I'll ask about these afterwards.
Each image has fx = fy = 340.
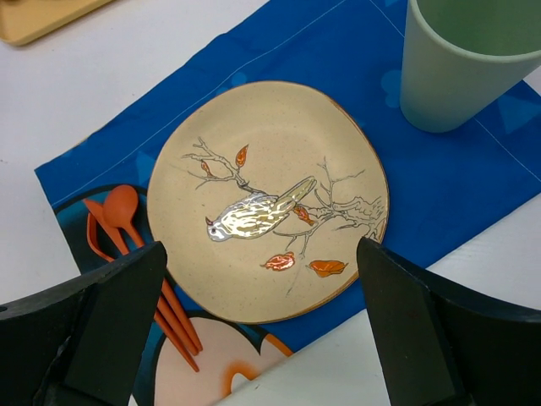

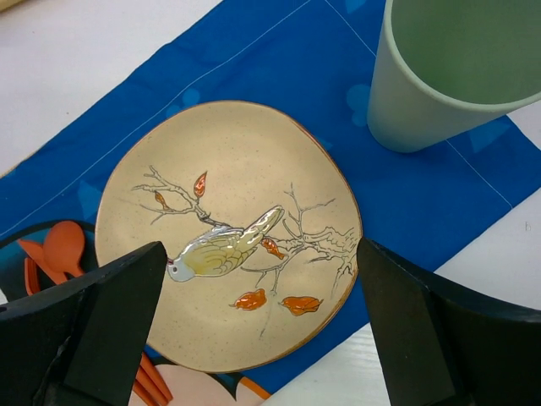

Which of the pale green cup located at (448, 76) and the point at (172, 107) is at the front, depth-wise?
the pale green cup located at (448, 76)

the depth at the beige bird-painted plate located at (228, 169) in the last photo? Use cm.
about 26.9 cm

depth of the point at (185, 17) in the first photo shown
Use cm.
about 35.2 cm

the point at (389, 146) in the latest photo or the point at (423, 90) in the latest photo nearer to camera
the point at (423, 90) in the latest photo

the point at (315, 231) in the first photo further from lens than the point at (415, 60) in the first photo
yes

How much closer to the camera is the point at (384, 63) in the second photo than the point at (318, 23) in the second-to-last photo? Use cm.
14.5 cm

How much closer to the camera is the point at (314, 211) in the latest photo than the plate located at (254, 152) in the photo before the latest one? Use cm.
4.1 cm

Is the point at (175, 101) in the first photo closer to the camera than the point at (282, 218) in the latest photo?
no

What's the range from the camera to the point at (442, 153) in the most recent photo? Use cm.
about 26.2 cm

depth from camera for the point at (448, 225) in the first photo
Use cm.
about 26.1 cm

